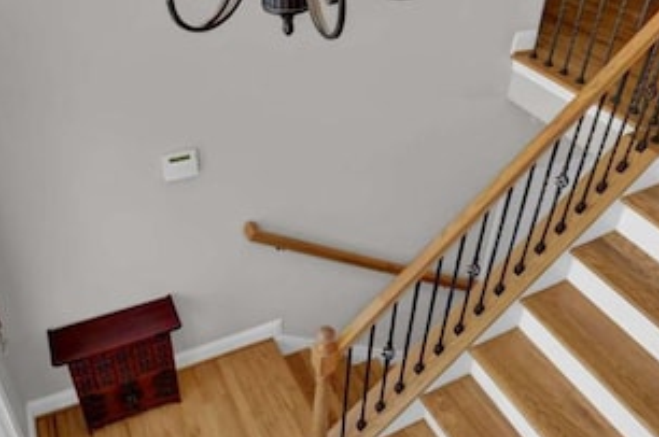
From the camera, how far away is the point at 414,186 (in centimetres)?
366

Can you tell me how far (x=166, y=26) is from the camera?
245 cm

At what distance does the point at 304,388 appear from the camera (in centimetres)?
374

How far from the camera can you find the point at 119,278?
3.09 m

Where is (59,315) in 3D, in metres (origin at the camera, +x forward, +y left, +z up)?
(3.05, 1.27, -0.45)

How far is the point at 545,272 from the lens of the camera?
2.77m

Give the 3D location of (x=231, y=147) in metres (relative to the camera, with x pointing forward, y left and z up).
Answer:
(2.94, 0.46, 0.34)

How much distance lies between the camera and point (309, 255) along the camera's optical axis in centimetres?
357

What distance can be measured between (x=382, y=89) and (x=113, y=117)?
1308 millimetres

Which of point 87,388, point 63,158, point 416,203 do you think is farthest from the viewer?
point 416,203

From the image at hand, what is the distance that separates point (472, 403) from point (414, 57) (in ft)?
5.42

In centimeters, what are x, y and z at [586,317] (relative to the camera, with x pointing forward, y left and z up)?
(270, -109, -41)

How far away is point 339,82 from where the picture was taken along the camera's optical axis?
9.84ft

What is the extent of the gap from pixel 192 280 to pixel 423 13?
5.84ft

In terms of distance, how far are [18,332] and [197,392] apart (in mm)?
965

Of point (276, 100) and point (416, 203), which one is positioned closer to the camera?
point (276, 100)

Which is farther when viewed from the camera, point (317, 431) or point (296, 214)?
point (296, 214)

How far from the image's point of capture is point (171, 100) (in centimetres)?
266

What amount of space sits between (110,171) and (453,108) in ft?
6.00

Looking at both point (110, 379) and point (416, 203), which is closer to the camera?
point (110, 379)

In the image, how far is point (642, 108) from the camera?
292 cm

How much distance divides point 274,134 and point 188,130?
43 cm

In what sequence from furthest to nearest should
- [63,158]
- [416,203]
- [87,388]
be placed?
[416,203], [87,388], [63,158]
